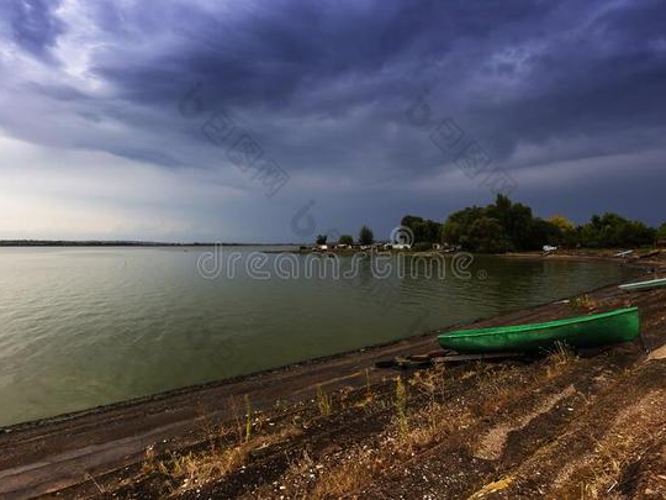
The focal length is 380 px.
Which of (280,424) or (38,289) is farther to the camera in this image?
(38,289)

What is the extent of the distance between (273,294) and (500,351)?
3307 centimetres

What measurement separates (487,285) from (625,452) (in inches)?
1799

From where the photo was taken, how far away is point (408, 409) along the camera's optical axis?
10223 millimetres

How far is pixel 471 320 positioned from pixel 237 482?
24.4 m

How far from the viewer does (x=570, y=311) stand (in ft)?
85.9

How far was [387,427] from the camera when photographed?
29.7ft

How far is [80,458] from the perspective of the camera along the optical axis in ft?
33.1

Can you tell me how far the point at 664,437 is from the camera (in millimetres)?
6408

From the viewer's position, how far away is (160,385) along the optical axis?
17.2m

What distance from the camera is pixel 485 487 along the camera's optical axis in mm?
6051

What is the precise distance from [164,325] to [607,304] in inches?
1270

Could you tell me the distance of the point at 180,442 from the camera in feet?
33.8

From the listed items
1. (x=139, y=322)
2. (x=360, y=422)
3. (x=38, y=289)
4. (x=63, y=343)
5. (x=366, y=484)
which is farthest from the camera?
(x=38, y=289)

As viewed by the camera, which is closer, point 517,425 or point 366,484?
point 366,484

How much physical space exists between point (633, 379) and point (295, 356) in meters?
15.1

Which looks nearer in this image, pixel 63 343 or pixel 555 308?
pixel 63 343

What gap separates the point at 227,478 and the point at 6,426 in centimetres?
1096

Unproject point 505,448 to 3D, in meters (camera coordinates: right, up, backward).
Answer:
(3.32, -3.84, -7.20)

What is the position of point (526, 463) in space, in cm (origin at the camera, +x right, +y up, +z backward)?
(337, -372, -649)

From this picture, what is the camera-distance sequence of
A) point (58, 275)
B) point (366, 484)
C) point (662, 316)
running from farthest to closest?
point (58, 275) → point (662, 316) → point (366, 484)

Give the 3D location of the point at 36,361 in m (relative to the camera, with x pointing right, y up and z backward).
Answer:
(-15.69, -5.91, -20.47)

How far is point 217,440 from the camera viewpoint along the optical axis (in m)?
10.2
